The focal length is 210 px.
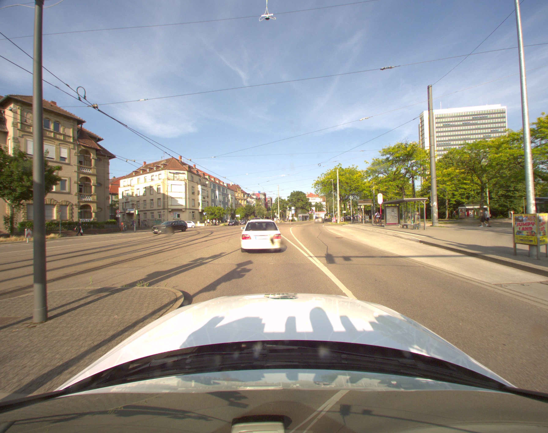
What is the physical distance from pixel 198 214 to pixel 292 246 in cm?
5321

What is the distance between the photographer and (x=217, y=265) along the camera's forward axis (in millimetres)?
6785

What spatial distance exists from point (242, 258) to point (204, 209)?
53716 millimetres

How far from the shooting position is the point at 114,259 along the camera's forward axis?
8.13 m

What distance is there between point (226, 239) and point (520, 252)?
1451 cm

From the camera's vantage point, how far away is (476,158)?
85.0 feet

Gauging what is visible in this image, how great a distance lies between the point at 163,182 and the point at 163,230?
32.7 m

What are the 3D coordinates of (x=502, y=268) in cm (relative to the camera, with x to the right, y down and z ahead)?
(591, 138, 540)

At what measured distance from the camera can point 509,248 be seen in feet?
24.7

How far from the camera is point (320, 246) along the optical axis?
10.8 meters

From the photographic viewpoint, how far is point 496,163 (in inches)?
839

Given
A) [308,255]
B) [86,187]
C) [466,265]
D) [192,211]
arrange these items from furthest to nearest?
1. [192,211]
2. [86,187]
3. [308,255]
4. [466,265]

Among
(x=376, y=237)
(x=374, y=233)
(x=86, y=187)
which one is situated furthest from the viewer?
(x=86, y=187)

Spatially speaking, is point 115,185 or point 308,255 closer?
point 308,255

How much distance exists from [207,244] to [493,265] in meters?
12.2

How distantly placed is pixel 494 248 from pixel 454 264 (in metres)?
2.94

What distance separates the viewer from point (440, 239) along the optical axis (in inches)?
418

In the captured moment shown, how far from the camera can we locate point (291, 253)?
8819mm

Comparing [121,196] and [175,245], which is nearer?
[175,245]

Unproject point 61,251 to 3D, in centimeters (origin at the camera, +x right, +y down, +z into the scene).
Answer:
(-1147, 190, 1087)

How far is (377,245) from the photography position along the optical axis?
33.8 feet

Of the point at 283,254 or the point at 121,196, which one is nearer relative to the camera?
the point at 283,254

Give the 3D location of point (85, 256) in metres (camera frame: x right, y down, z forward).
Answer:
(-8.53, 1.81, 9.07)
